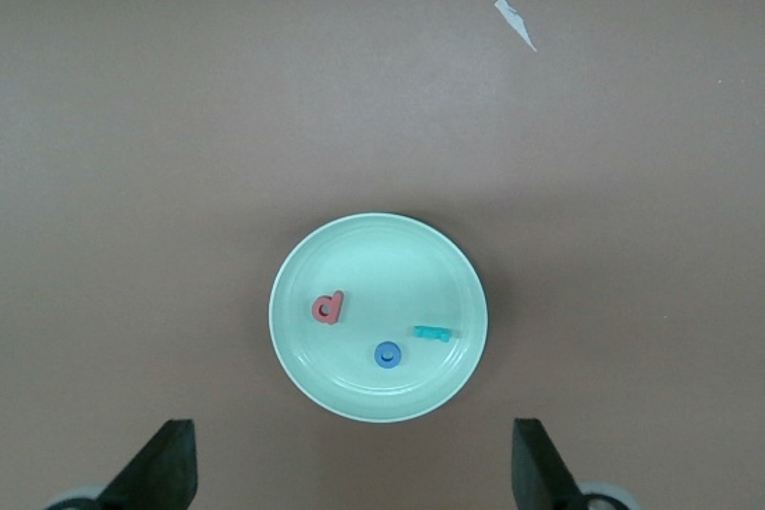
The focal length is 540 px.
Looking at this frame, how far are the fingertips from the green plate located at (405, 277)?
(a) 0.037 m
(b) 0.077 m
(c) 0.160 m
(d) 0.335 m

d

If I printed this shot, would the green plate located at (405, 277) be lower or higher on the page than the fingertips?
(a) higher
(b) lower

a

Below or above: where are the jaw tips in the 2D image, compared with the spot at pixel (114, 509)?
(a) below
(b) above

b

